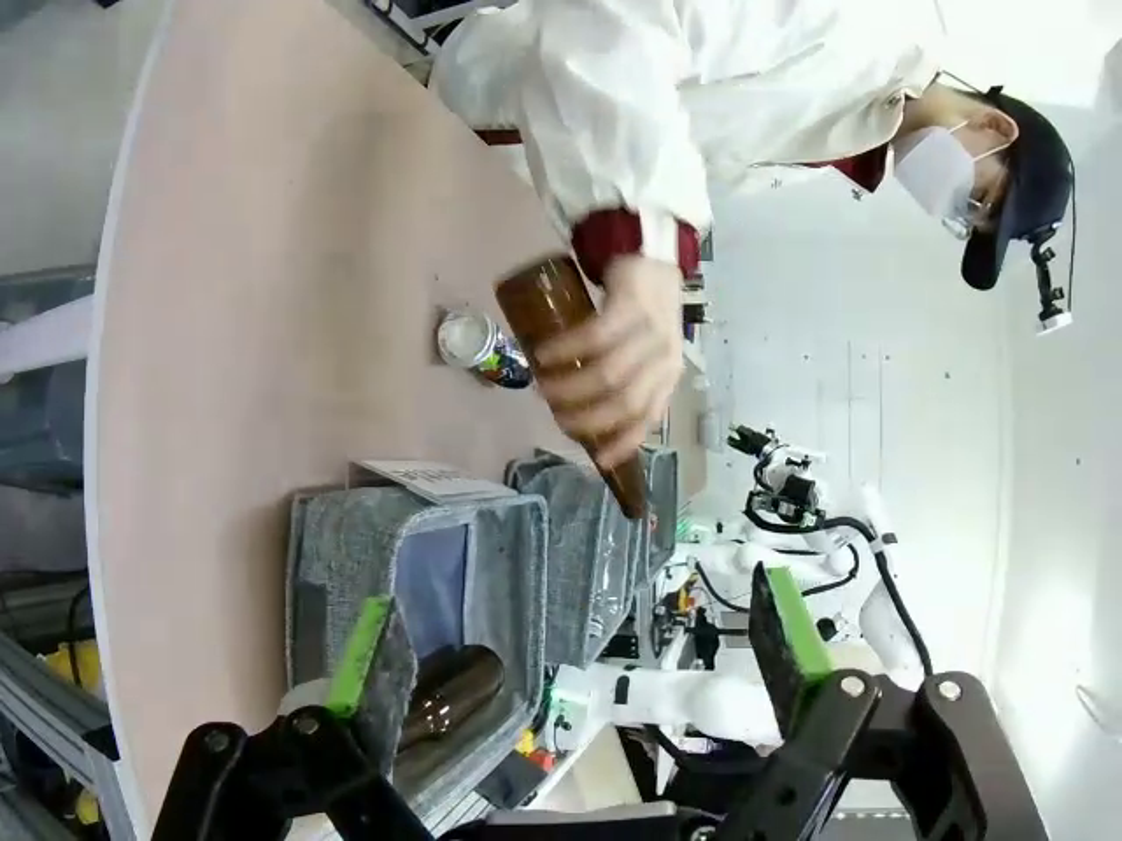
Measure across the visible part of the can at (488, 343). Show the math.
True size ≈ 4.8 cm
Edge pixels: (476, 374), (497, 325)
Size in pixels = √((497 − 476)² + (374 − 325)²) = 53 px
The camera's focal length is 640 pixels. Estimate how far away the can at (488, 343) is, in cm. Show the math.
Distance = focal length × true size / size in pixels = 640 × 4.8 / 53 = 58.0 cm
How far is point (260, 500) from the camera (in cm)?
35.6
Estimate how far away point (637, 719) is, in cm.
112.1
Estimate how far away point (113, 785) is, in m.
0.244
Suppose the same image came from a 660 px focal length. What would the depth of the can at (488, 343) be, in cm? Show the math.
Distance = focal length × true size / size in pixels = 660 × 4.8 / 53 = 59.8 cm
